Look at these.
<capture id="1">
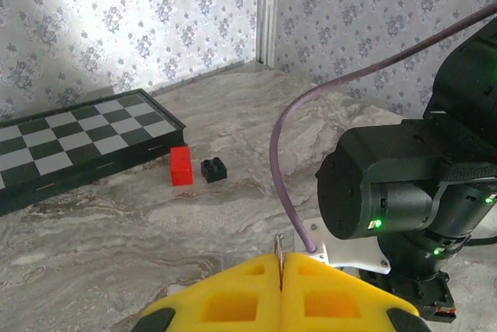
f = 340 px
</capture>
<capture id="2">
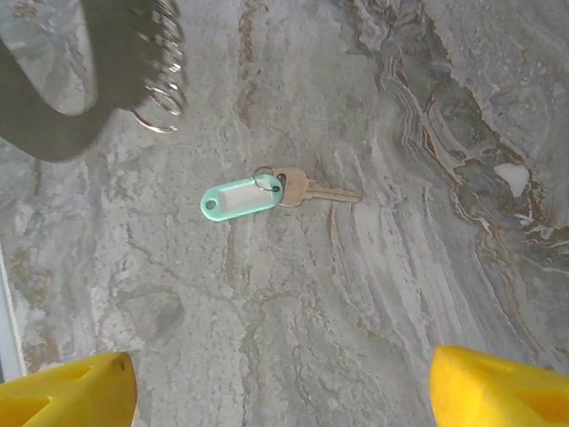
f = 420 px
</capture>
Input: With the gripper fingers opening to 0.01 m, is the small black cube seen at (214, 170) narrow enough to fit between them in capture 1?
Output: No
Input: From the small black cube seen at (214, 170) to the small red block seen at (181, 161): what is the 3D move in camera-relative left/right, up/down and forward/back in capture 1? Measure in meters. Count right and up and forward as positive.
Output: -0.048, 0.013, -0.008
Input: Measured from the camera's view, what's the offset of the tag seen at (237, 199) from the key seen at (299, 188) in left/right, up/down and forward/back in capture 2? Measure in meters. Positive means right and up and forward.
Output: -0.037, -0.006, -0.003
